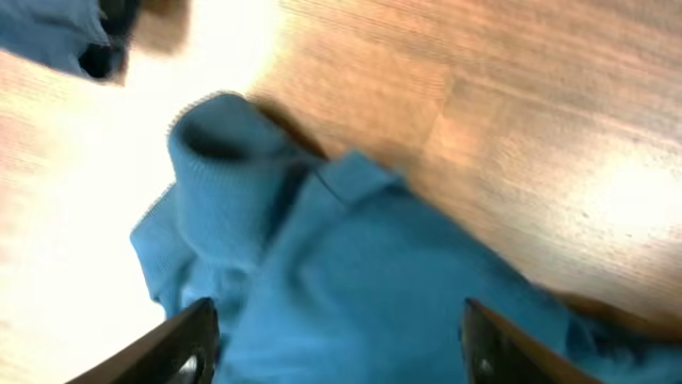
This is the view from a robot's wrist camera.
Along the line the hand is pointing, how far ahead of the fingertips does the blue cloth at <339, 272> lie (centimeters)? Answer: 6.6
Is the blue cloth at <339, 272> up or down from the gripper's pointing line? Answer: down
